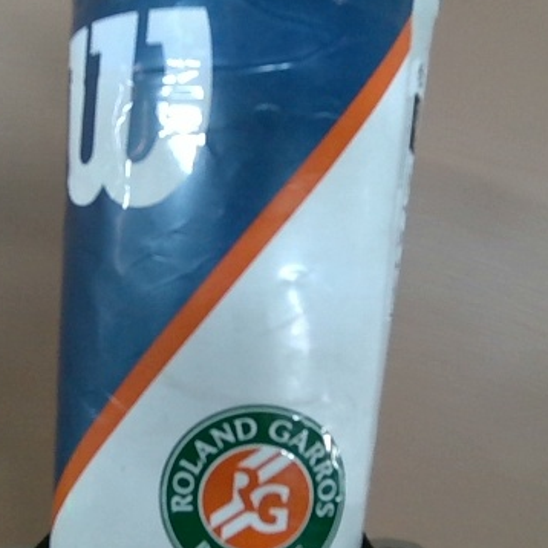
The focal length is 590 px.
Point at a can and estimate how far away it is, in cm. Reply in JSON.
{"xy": [233, 270], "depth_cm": 9.1}
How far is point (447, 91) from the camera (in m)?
0.24
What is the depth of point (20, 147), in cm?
24.1
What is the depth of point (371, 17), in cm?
9.1
